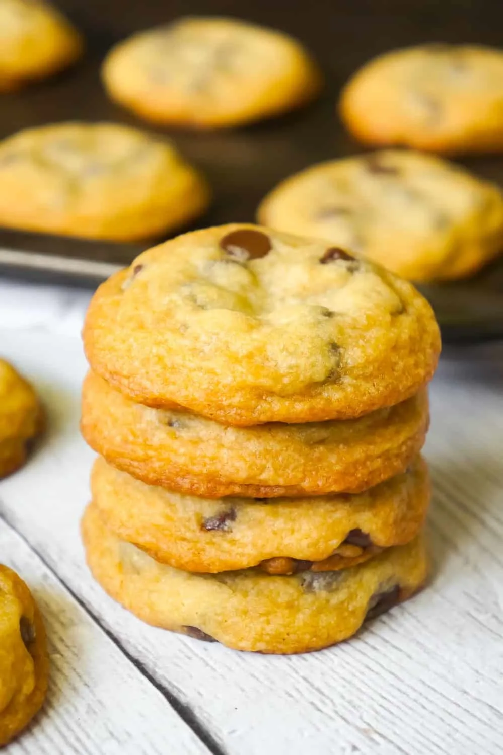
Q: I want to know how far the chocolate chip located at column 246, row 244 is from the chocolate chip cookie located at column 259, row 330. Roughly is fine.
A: Estimated: 31 millimeters.
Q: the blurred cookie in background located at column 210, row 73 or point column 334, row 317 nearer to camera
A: Point column 334, row 317 is nearer.
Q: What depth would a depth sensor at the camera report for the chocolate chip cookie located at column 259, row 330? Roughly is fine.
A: 271 millimeters, roughly.
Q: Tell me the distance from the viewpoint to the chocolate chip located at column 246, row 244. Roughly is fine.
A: The chocolate chip located at column 246, row 244 sits about 296 millimeters away.
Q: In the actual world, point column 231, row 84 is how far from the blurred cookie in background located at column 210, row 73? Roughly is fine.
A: It comes to 9 millimeters.
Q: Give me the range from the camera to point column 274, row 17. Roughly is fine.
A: Looks like 562 millimeters.
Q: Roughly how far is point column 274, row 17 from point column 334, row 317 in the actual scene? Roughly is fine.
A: 312 millimeters
